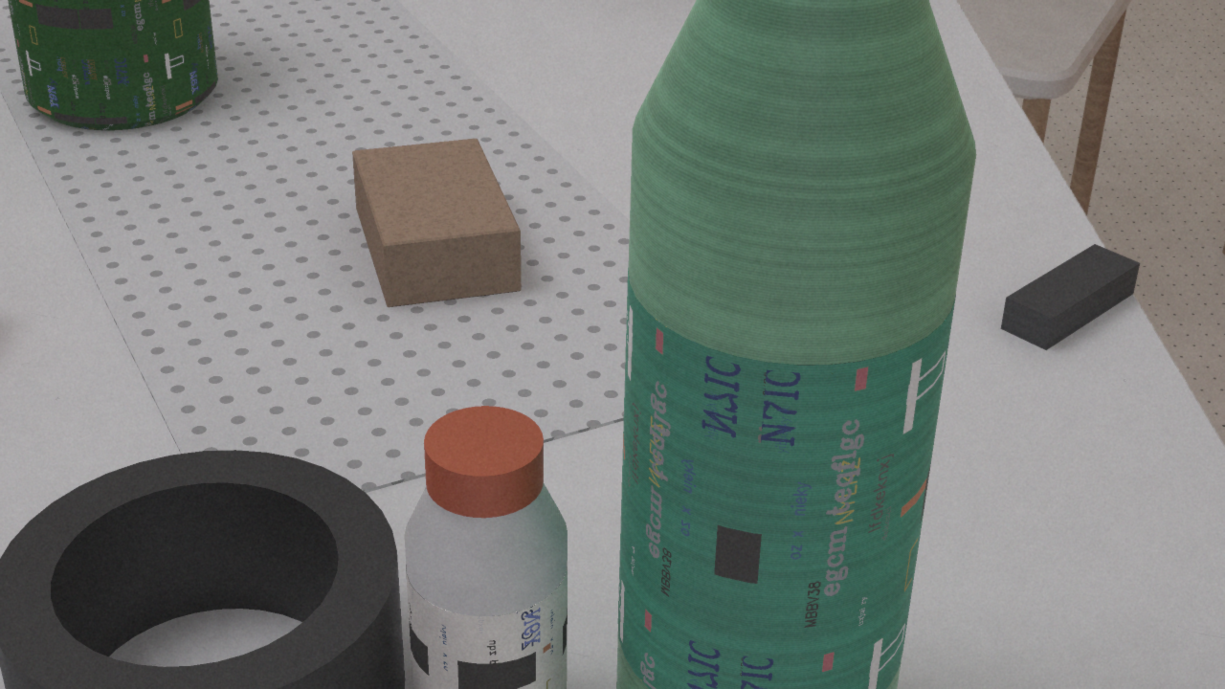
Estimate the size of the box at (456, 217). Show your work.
Real size ≈ 6.1 cm
Opposite edges: (362, 230), (511, 211)
Size in the image = sqrt((511 - 362)^2 + (230 - 211)^2) = 150 px
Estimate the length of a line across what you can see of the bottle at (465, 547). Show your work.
Real size ≈ 4.1 cm
Opposite edges: (405, 547), (567, 547)
Size in the image = 567 - 405 = 162 px
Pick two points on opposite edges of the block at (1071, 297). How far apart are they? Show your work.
Real size ≈ 2.5 cm
Opposite edges: (1053, 268), (1087, 323)
Size in the image = sqrt((1087 - 1053)^2 + (323 - 268)^2) = 65 px
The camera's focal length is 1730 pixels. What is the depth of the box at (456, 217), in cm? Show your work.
Depth = focal length * real size / size in the image = 1730 * 6.1 / 150 = 70.4 cm
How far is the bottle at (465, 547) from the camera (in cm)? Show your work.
Depth = focal length * real size / size in the image = 1730 * 4.1 / 162 = 43.8 cm
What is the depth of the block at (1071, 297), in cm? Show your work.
Depth = focal length * real size / size in the image = 1730 * 2.5 / 65 = 66.5 cm
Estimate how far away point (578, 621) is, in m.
0.523
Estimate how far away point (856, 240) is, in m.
0.356
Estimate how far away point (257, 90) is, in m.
0.835
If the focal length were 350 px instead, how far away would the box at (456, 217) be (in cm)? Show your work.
Depth = focal length * real size / size in the image = 350 * 6.1 / 150 = 14.2 cm
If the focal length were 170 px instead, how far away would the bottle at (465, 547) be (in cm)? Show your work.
Depth = focal length * real size / size in the image = 170 * 4.1 / 162 = 4.3 cm
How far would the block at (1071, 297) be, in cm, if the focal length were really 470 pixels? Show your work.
Depth = focal length * real size / size in the image = 470 * 2.5 / 65 = 18.1 cm
